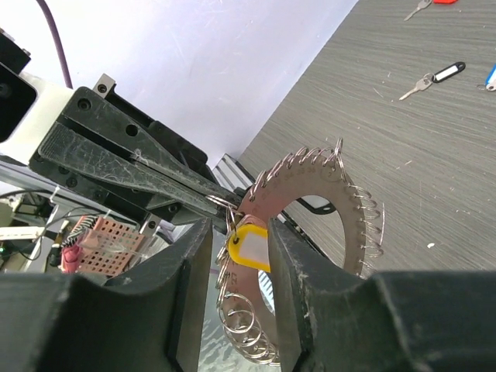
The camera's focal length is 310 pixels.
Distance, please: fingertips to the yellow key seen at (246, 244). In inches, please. 0.5 in
